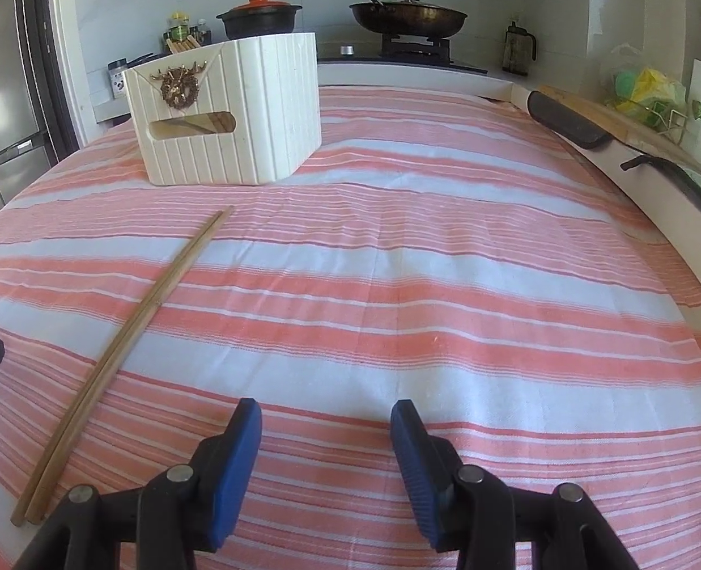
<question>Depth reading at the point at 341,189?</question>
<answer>From the lens, the point at 341,189 is about 264 mm away.</answer>
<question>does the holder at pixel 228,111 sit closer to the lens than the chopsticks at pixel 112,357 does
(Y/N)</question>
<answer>N.</answer>
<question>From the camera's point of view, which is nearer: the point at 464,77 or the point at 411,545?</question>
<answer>Of the two, the point at 464,77 and the point at 411,545, the one nearest the camera is the point at 411,545.</answer>
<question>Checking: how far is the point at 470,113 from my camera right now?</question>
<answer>The point at 470,113 is at a depth of 491 mm.</answer>
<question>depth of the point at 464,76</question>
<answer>Along the camera's viewing axis, the point at 464,76 is 608 mm out.</answer>
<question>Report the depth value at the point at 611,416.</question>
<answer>Along the camera's viewing axis, the point at 611,416 is 117 mm out.</answer>
